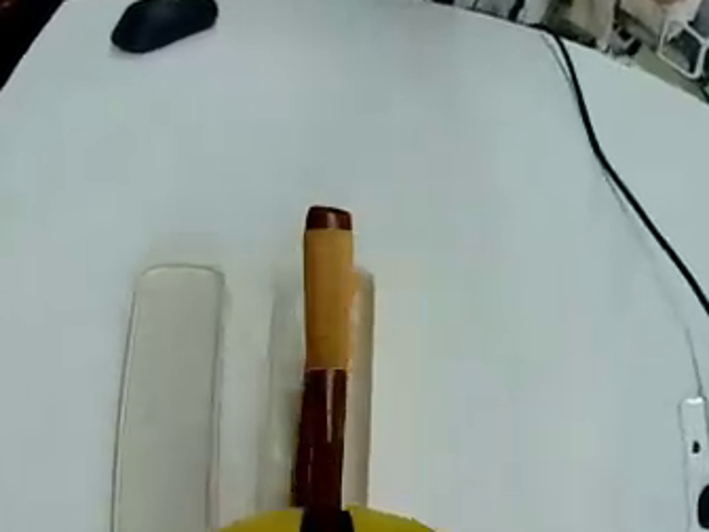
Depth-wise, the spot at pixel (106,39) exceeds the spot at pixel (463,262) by 6 cm.
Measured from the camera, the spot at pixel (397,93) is 35 cm away.
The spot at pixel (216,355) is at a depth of 22 cm.
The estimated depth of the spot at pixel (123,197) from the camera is 26 cm.
